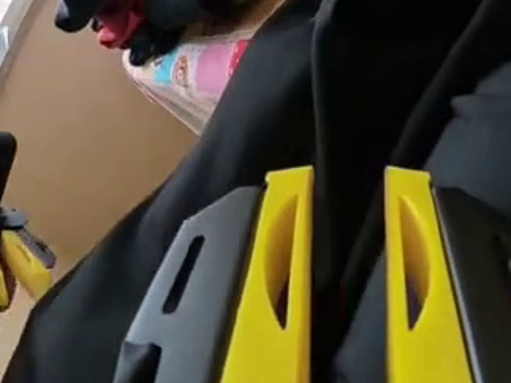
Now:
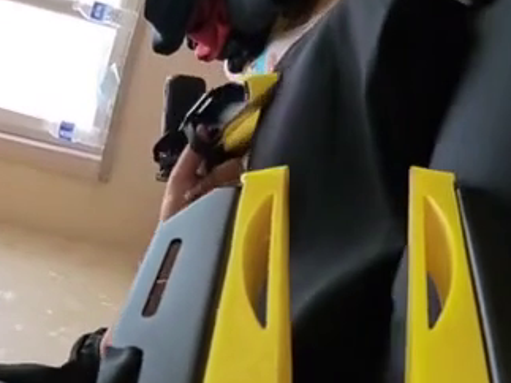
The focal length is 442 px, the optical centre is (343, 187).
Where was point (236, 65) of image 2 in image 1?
[139, 58]
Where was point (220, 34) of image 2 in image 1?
[131, 22]
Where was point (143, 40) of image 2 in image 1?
[42, 9]
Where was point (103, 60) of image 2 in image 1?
out of view
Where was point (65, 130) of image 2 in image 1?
out of view
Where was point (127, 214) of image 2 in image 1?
out of view
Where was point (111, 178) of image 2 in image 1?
out of view
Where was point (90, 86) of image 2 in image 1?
out of view
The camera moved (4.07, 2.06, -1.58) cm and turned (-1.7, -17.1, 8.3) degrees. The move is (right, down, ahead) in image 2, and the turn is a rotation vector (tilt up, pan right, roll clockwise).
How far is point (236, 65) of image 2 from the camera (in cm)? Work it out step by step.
Same point in image 1: (139, 58)
Lens distortion: too large to triangulate
Estimated depth ≈ 92.9 cm
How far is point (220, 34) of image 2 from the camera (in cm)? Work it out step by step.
Same point in image 1: (131, 22)
Lens distortion: too large to triangulate
Estimated depth ≈ 81.0 cm
